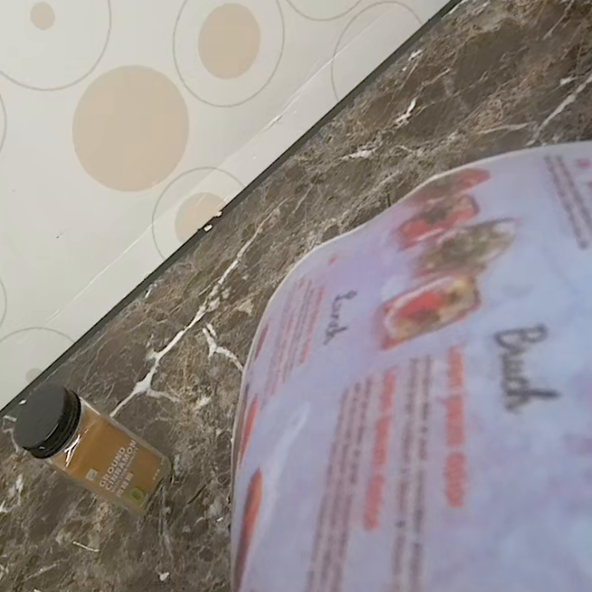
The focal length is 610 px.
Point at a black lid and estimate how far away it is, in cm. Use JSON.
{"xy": [49, 414], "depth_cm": 36.8}
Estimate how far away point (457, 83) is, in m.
0.490
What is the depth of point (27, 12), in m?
0.458
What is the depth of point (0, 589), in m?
0.462
